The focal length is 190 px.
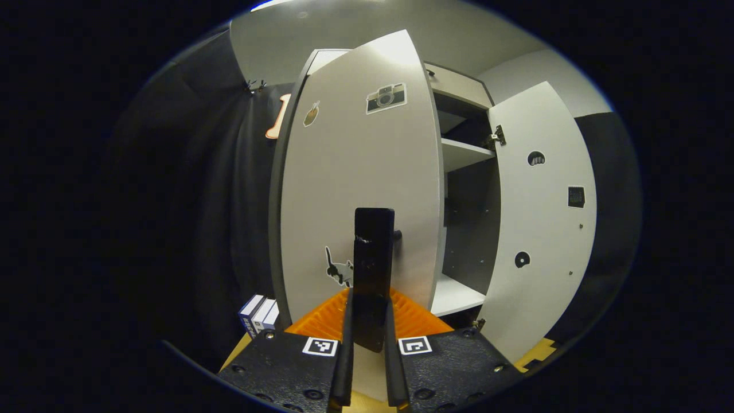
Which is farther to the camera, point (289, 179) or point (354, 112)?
point (289, 179)

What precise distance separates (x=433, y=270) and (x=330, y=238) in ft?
0.381

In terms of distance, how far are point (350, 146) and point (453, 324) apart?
28.08 inches

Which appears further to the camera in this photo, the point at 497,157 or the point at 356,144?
the point at 497,157

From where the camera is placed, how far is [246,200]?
2.165ft

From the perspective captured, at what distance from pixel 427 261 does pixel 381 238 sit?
52 millimetres

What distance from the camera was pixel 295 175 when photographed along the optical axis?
0.252 metres

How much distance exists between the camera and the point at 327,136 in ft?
0.694

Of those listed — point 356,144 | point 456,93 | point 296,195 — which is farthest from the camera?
point 456,93

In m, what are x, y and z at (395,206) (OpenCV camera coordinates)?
(0.024, -0.003, 0.149)

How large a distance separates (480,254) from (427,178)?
45.6 cm

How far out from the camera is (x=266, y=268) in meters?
0.671

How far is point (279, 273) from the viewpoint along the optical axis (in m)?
0.271

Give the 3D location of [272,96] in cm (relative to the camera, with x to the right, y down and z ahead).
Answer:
(-48.1, -65.6, 68.1)

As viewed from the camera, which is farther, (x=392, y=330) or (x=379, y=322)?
(x=379, y=322)

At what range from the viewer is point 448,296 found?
429 mm

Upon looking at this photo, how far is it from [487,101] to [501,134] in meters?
0.149

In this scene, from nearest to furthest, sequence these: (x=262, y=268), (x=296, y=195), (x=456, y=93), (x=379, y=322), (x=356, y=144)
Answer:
(x=379, y=322) → (x=356, y=144) → (x=296, y=195) → (x=456, y=93) → (x=262, y=268)

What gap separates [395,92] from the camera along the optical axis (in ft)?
0.506

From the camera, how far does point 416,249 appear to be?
135 millimetres

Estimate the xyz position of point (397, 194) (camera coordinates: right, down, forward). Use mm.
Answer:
(26, -14, 150)

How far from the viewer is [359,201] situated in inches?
6.80

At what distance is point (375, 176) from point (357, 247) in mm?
82
